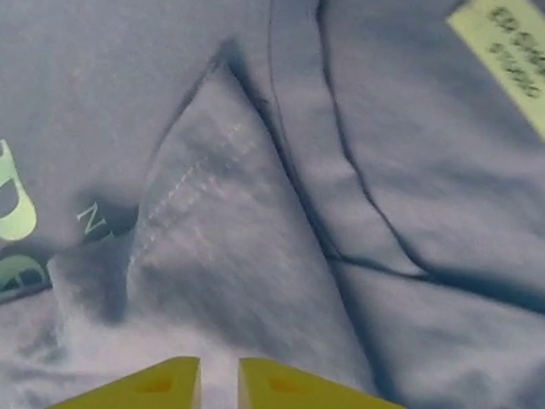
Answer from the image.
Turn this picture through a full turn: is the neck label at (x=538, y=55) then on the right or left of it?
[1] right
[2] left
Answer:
1
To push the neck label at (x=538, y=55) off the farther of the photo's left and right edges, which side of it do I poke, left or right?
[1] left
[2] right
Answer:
2
